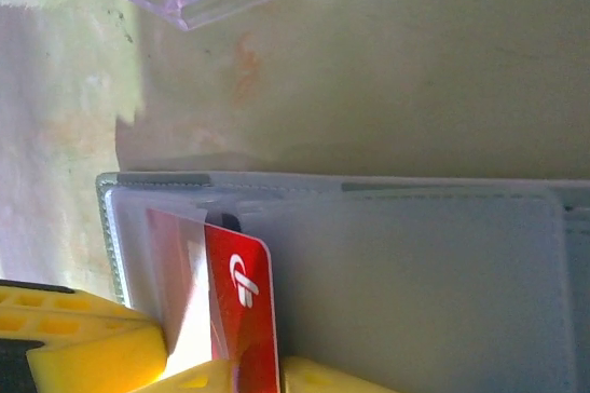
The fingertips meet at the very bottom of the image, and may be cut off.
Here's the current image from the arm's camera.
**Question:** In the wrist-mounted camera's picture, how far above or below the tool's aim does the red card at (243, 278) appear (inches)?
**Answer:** up by 0.9 inches

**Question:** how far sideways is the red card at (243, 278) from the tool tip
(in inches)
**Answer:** left by 0.1 inches

